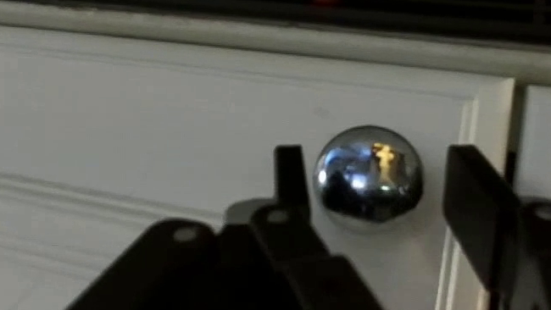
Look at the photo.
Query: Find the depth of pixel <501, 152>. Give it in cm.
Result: approx. 19.4 centimeters
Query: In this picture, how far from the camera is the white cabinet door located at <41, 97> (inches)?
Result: approx. 9.2 inches
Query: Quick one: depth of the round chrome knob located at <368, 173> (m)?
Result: approx. 0.182 meters
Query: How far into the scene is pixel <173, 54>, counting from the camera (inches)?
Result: approx. 8.9 inches
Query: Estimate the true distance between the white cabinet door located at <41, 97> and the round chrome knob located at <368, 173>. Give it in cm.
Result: approx. 13.0 centimeters
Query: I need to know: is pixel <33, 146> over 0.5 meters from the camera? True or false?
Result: false
